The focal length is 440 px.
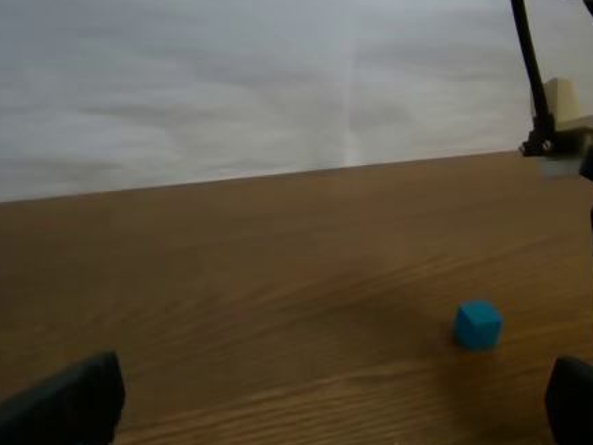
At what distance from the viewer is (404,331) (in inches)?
14.49

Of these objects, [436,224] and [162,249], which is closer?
[162,249]

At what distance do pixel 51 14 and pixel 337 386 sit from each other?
1.626ft

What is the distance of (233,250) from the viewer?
18.99 inches

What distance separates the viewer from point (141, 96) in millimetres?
569

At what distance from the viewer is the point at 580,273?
1.428 feet

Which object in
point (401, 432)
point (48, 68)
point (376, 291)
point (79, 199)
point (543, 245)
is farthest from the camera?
point (79, 199)

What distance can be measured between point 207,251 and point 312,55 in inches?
11.98

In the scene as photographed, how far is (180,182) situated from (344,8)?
32.4 centimetres

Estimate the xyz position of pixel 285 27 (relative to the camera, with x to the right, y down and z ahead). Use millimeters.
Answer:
(-13, -251, 570)

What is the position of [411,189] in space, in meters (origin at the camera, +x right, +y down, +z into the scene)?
(0.163, -0.047, 0.616)

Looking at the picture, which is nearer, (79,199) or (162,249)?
(162,249)

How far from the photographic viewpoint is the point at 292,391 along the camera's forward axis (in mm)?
317

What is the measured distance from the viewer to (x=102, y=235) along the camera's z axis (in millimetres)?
512

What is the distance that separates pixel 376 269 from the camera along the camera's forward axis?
0.447m

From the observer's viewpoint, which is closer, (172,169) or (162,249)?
(162,249)

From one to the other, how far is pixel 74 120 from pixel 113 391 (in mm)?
545

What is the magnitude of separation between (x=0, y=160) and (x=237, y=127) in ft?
0.956

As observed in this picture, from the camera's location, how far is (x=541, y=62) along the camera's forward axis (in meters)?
0.682

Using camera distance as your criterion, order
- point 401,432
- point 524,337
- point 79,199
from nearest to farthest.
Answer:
point 401,432 → point 524,337 → point 79,199

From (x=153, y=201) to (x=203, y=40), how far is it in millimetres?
213

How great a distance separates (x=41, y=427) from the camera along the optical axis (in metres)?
0.078

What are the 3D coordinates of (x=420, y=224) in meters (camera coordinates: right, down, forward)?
(0.151, 0.003, 0.527)
